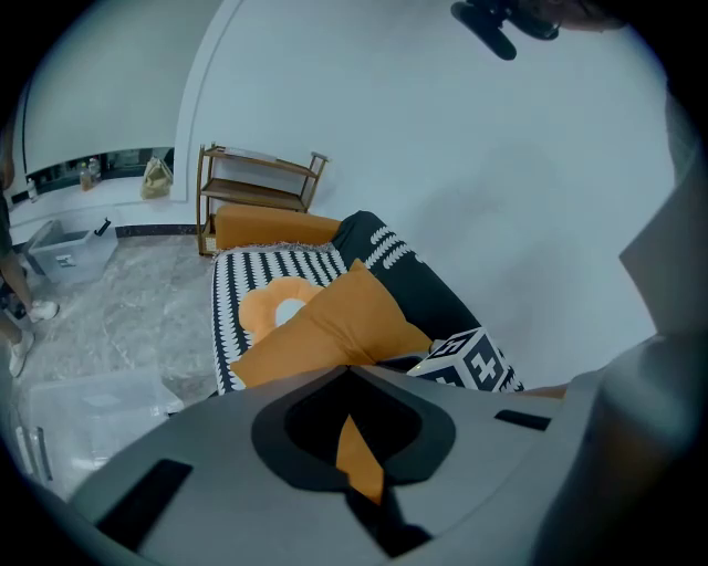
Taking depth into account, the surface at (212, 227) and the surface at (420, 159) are 141.7 cm apart.
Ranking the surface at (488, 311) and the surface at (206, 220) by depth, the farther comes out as the surface at (206, 220).
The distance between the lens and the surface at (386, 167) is 73.1 cm.
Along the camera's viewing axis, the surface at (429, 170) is 56.7 cm out.
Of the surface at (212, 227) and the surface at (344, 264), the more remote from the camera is the surface at (212, 227).
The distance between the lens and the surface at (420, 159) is 58.8 cm.
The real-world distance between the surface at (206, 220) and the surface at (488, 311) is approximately 164.8 cm.
